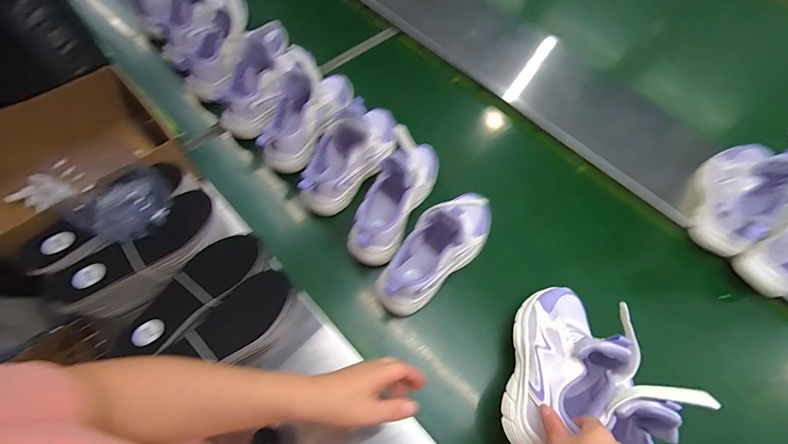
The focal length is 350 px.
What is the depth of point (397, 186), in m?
0.525
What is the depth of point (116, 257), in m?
0.446
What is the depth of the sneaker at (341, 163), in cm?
60.5
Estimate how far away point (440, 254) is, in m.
0.495
